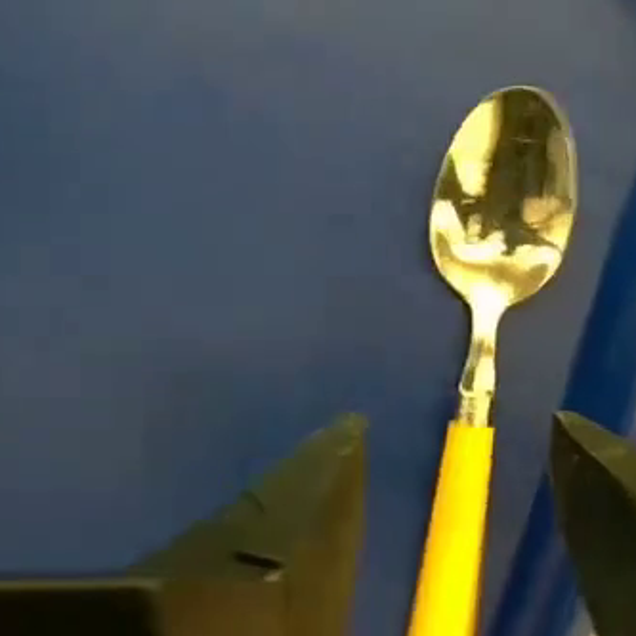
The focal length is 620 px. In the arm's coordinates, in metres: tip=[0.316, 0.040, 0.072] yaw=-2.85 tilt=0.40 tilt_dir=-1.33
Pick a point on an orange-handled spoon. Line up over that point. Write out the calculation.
Orange-handled spoon: at (478, 327)
Where the gripper would land: (438, 408)
Gap right in the picture ≈ 0.012 m
Gap up in the picture ≈ 0.027 m
Picture right, in the arm's axes = (cos(yaw), sin(yaw)) = (cos(-2.85), sin(-2.85)) = (-0.958, -0.287)
Picture up, in the arm's axes = (-sin(yaw), cos(yaw)) = (0.287, -0.958)
Move = gap right * picture right + gap up * picture up = 0.012 * (-0.958, -0.287) + 0.027 * (0.287, -0.958) = (-0.004, -0.029) m
Goal = tip + move = (0.316, 0.040) + (-0.004, -0.029) = (0.312, 0.011) m
Distance to move = sqrt((-0.004)^2 + (-0.029)^2) = 0.029 m
Lined up to begin with (within 0.02 m)? 0.029 >= 0.02, so no
